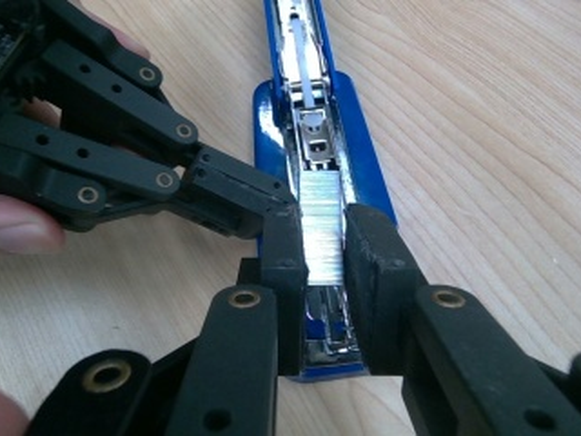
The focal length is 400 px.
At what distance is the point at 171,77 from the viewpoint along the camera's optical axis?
20.7 cm

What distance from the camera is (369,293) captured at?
0.076 m

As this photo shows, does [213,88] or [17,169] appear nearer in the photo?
[17,169]

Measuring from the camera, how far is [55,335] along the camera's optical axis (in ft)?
0.521

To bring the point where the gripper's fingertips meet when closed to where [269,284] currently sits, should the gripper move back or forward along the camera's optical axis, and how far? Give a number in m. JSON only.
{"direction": "back", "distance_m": 0.039}

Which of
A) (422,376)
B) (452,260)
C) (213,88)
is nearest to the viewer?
(422,376)

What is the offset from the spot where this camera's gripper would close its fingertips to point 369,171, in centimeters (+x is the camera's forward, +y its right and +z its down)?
(5.3, 2.4, -2.6)

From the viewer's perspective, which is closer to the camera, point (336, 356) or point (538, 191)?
point (336, 356)

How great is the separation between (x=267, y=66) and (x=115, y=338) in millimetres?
148

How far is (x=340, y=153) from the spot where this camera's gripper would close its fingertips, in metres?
0.049

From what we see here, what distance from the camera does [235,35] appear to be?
21.6cm

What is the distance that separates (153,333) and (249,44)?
0.504 feet

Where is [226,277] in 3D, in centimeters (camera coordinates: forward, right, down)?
(16.3, -2.7, 2.4)

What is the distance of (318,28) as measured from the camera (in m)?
0.170

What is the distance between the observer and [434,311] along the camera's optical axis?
2.59 inches

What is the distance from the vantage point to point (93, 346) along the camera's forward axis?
15.6 centimetres

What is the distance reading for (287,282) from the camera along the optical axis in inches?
2.88

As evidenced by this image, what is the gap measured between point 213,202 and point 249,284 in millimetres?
64

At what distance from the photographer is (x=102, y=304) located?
16.2 centimetres

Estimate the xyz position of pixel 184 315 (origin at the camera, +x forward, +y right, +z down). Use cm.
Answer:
(15.9, -4.3, 3.9)

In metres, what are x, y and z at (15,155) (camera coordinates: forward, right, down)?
(0.098, -0.068, -0.016)

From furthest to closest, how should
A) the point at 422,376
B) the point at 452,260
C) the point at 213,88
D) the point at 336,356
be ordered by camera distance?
the point at 213,88
the point at 452,260
the point at 336,356
the point at 422,376

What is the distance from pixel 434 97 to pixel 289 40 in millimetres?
76

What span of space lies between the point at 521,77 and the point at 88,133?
7.74 inches

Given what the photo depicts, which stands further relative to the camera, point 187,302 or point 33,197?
point 187,302

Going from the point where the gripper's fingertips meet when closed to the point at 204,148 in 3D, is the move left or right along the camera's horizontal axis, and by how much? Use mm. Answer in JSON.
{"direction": "left", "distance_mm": 38}

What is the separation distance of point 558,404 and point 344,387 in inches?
4.14
